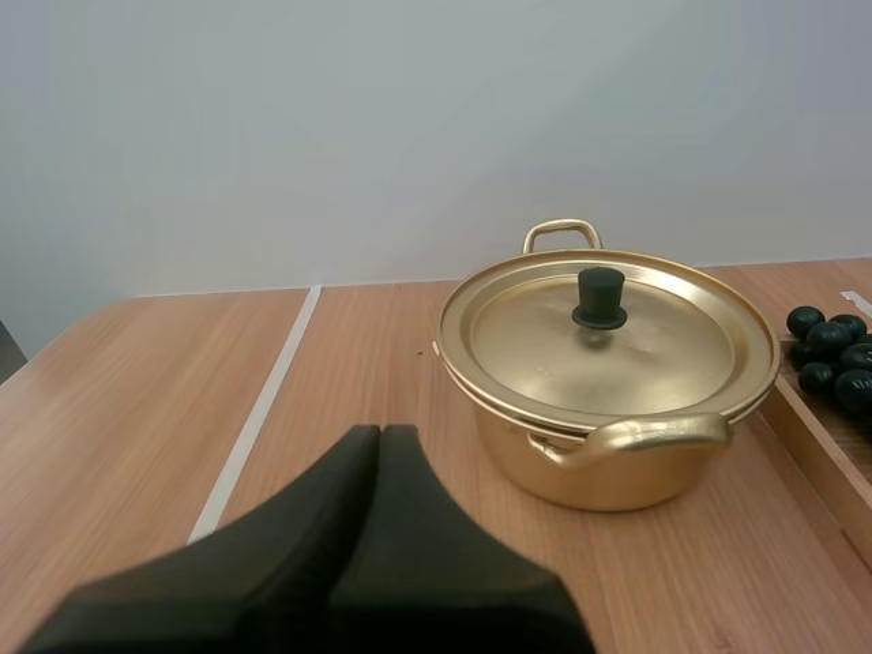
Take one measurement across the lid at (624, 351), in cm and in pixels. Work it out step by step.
Real size ≈ 16.8 cm
Endpoints: (465, 282), (751, 407)
Apparent size = sqrt((751 - 465)^2 + (407 - 282)^2) = 312 px
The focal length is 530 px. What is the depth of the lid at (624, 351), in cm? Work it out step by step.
Depth = focal length * real size / apparent size = 530 * 16.8 / 312 = 28.5 cm
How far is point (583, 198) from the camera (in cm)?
45.3
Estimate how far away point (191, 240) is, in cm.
48.5
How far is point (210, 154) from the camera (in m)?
0.442
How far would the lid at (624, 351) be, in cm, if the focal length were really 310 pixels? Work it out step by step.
Depth = focal length * real size / apparent size = 310 * 16.8 / 312 = 16.7 cm
